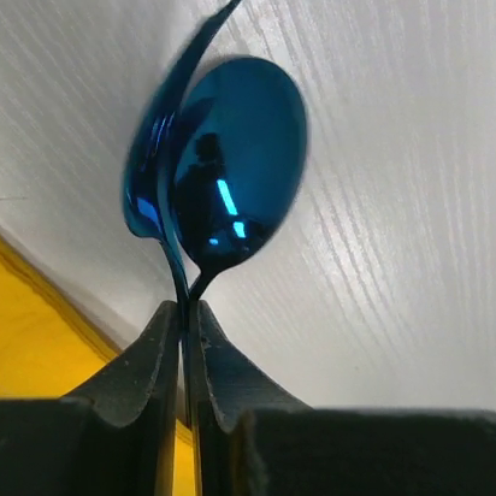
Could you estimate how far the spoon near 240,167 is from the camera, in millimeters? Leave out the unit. 127
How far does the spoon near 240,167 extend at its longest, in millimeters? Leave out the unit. 63
